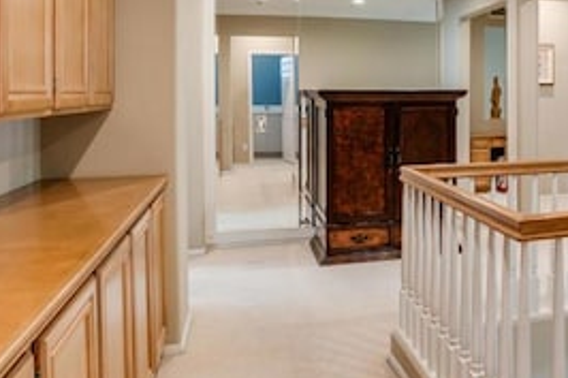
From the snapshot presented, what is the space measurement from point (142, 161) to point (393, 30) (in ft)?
10.5

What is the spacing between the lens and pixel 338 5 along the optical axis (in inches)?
213

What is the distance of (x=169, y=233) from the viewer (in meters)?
3.22

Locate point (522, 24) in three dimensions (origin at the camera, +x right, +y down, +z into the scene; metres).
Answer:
(2.29, -1.58, 5.03)

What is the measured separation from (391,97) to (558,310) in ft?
10.9

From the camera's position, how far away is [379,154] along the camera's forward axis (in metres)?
4.86

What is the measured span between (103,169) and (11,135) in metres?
0.43

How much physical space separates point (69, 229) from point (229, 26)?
3.93m

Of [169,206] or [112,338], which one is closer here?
[112,338]

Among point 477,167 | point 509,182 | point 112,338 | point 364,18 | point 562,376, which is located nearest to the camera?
point 562,376

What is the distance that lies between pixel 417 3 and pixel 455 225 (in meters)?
3.83

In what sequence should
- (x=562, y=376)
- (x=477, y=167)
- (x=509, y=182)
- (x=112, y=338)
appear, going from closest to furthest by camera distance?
(x=562, y=376)
(x=112, y=338)
(x=477, y=167)
(x=509, y=182)

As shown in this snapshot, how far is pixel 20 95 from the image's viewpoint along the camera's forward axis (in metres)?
1.99

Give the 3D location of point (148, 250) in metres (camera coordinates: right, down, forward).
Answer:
(-0.52, 0.24, 2.70)

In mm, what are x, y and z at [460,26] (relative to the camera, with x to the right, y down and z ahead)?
(1797, -1659, 5486)

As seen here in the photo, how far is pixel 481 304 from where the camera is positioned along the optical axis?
208cm

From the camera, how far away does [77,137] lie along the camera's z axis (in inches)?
123

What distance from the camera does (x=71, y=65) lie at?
2.43 metres

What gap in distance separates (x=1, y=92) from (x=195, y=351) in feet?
6.26

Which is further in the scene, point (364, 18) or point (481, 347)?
point (364, 18)

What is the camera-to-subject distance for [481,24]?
18.0 ft

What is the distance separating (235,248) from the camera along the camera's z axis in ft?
17.9

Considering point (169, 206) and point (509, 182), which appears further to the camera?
point (509, 182)
